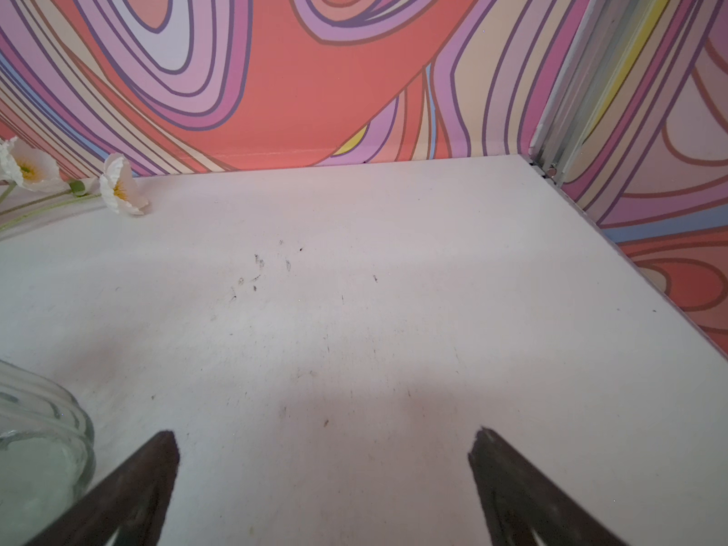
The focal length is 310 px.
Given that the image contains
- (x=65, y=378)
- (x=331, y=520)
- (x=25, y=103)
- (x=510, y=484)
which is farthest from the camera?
(x=25, y=103)

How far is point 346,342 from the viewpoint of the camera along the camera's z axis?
0.208 meters

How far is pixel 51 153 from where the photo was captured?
0.347 metres

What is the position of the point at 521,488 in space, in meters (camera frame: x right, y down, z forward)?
(0.036, 0.048, 0.078)

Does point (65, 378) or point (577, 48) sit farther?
point (577, 48)

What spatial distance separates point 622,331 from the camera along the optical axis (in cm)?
23.0

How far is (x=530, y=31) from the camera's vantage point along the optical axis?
0.351 metres

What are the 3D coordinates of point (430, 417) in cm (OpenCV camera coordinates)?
(3.6, 7.7, 18.0)

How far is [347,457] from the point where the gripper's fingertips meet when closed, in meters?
0.080

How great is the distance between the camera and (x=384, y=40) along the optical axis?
334 millimetres

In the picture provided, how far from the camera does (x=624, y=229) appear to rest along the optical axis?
35.9cm

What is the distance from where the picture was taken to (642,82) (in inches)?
13.08

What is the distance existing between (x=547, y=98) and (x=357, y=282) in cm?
33.8

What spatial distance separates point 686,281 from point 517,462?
1.080 ft

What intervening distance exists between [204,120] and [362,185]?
212 millimetres

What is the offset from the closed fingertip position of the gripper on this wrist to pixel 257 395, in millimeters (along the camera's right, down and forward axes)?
(-52, 20, 86)

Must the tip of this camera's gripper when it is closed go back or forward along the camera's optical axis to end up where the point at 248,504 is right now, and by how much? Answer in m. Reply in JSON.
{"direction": "forward", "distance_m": 0.050}

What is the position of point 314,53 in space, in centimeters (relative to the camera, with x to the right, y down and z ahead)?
(-5.7, -22.6, 33.1)

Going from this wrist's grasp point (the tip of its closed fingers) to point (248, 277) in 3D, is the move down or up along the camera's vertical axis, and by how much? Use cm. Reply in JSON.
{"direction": "up", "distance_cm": 4.6}

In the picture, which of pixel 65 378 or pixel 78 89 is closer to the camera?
pixel 65 378

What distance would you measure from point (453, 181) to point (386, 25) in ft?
0.555

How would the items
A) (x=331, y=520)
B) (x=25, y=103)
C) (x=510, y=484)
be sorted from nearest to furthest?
(x=510, y=484)
(x=331, y=520)
(x=25, y=103)

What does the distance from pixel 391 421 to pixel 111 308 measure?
22.1 cm

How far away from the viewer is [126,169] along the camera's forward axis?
27.1cm

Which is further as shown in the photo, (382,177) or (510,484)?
(382,177)

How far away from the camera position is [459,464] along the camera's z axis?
165 mm

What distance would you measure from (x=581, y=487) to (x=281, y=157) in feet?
1.308
